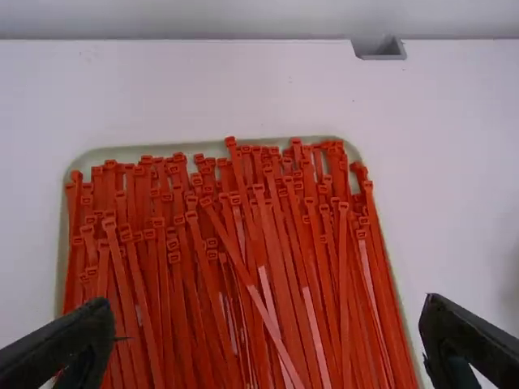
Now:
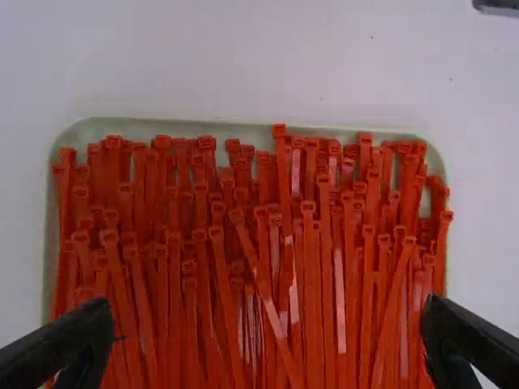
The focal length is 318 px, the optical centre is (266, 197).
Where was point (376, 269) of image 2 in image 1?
[323, 232]
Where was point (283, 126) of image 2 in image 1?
[233, 137]
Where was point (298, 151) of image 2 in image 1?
[247, 155]
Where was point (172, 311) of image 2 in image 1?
[162, 283]
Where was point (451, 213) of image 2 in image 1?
[371, 182]
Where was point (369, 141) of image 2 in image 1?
[299, 142]
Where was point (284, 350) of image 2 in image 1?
[258, 303]
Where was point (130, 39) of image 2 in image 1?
[119, 101]
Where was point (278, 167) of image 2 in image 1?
[233, 165]
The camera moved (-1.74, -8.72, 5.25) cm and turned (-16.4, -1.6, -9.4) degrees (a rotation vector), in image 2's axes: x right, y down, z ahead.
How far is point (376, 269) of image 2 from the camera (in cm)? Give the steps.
In image 1: (323, 232)
Lens distortion: small
With the camera's turn undone = (323, 232) rotated by (16.4, 1.6, 9.4) degrees = (334, 150)
Disparity in y = 150 - 269 = -119 px
Pixels from centre = 150 - 197 = -47 px
Depth = (focal length × move down - pixels from centre × move ahead) / disparity = (318 × (-8.72) - (-47) × 5.25) / (-119) = (-2772.96 - (-246.75)) / (-119) = -2526.21 / (-119) = 21.2 cm
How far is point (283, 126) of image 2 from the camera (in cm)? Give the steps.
In image 1: (233, 137)
Lens distortion: small
With the camera's turn undone = (233, 137) rotated by (16.4, 1.6, 9.4) degrees = (258, 30)
Disparity in y = 30 - 126 = -96 px
Pixels from centre = 30 - 197 = -167 px
Depth = (focal length × move down - pixels from centre × move ahead) / disparity = (318 × (-8.72) - (-167) × 5.25) / (-96) = (-2772.96 - (-876.75)) / (-96) = -1896.21 / (-96) = 19.8 cm
